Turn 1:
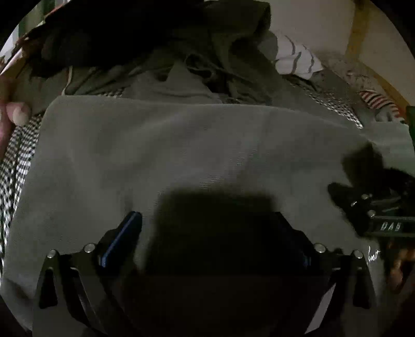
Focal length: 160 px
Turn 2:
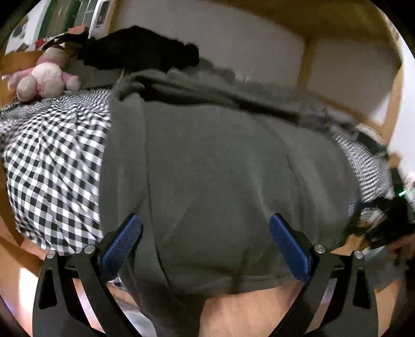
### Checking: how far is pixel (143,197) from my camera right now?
~124 mm.

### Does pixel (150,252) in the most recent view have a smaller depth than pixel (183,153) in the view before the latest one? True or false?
True.

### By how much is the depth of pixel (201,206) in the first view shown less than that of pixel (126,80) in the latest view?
42 mm.

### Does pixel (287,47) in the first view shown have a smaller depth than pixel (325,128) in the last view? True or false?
True.

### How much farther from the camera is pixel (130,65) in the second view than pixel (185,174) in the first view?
255 mm.

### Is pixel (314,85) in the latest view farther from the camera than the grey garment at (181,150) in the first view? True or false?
True.

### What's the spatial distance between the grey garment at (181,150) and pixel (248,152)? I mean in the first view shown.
~63 mm.

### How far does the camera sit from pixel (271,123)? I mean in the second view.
~243 mm.

